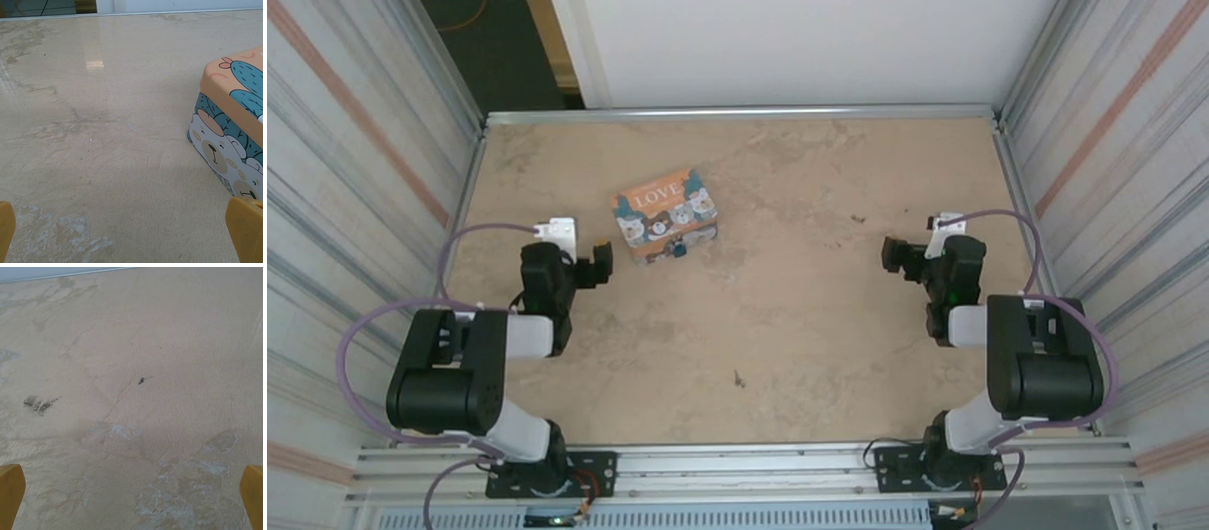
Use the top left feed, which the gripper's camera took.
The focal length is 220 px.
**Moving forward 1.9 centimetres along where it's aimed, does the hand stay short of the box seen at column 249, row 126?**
yes

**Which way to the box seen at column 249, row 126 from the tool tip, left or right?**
right

